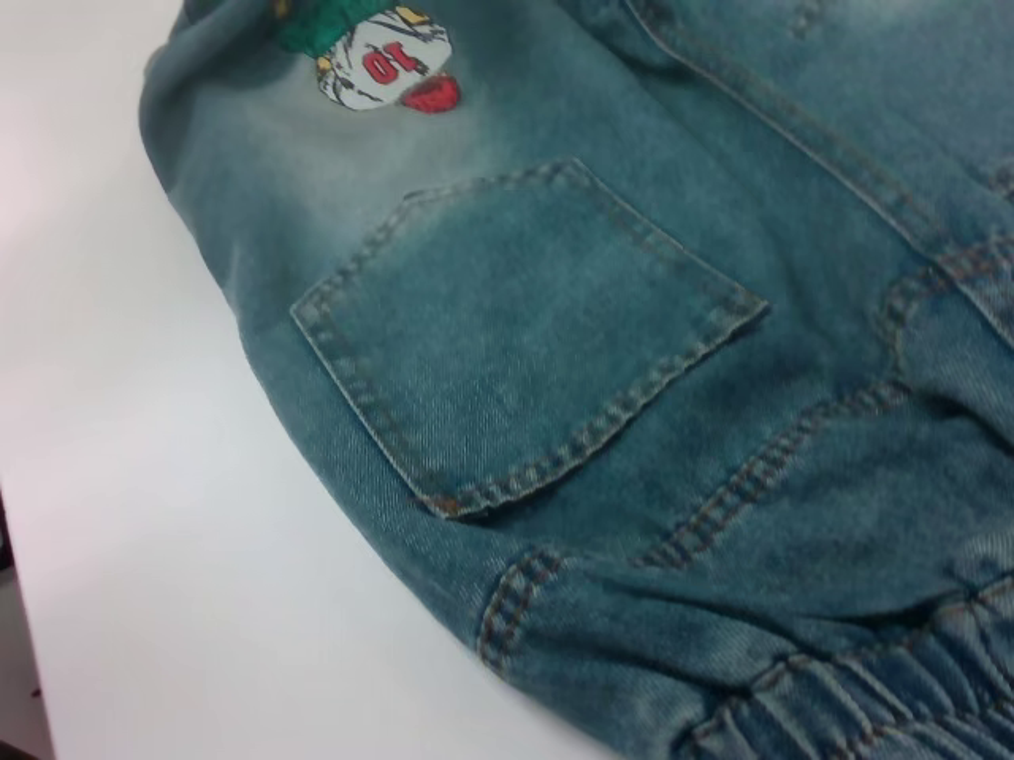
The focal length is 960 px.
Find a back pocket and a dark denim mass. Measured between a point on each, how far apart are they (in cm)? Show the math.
Back pocket: pixel (515, 312), depth ≈ 32.0 cm
Dark denim mass: pixel (628, 317), depth ≈ 30.5 cm
Offset in the image plane ≈ 3.6 cm
Depth offset = 32.0 − 30.5 = 1.5 cm
Distance = √(offset in the image plane² + depth offset²) = √(3.6² + 1.5²) = 3.9 cm
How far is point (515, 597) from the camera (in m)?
0.250
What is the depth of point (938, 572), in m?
0.233
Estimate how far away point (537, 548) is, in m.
0.260
